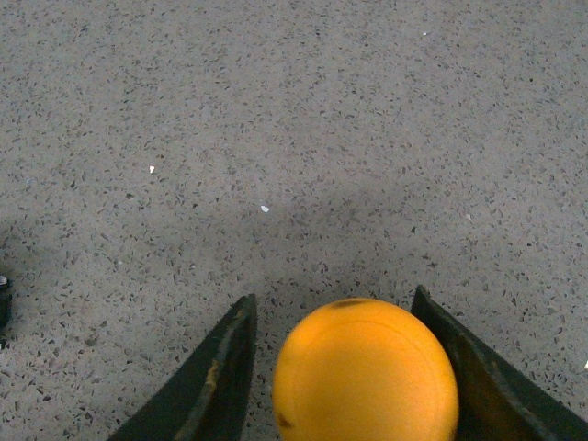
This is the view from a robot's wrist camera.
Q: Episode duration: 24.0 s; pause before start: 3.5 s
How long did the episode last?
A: 24.0 seconds
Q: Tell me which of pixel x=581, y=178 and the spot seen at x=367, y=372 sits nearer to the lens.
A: the spot seen at x=367, y=372
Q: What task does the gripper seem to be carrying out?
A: It seems to be grasping or holding a ball-like object between its fingers.
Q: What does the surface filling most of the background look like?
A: A grey, speckled surface
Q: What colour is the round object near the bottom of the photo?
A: The round object is orange.
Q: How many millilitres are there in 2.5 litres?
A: 2500 millilitres
